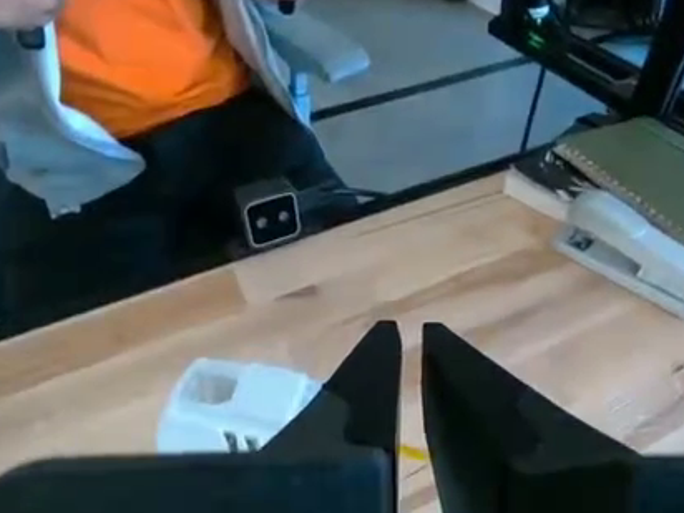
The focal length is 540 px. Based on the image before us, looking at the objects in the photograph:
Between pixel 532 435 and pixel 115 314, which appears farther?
pixel 115 314

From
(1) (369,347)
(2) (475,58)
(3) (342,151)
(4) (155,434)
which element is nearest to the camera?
(1) (369,347)

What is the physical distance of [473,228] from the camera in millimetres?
470

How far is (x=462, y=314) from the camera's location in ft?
1.319

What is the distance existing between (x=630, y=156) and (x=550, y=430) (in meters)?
0.513

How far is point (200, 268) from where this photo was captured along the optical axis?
1.473 ft

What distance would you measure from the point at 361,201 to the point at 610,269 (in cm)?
22.1

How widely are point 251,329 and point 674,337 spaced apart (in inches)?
12.19

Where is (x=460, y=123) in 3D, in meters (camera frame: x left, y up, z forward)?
(-0.472, 0.525, 2.108)

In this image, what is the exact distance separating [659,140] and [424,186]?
243 millimetres

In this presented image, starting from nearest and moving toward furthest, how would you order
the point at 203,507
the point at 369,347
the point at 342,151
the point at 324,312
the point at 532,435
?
the point at 203,507
the point at 532,435
the point at 369,347
the point at 324,312
the point at 342,151

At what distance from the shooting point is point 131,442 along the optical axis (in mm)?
343

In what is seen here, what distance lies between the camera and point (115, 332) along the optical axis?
1.334ft

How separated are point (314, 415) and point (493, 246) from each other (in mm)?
407

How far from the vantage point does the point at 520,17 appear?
0.716 metres

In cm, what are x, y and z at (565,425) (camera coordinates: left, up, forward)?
(-2.7, -2.1, 6.4)

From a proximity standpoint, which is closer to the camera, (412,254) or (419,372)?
(419,372)

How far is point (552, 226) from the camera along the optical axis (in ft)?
1.525

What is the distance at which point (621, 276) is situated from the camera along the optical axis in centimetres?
41.1

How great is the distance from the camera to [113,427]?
13.84 inches

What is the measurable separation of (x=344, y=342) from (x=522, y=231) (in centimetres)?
19.2

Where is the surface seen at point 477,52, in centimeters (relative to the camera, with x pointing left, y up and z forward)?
(-64.9, 97.5, 253.2)

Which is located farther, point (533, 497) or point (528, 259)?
point (528, 259)
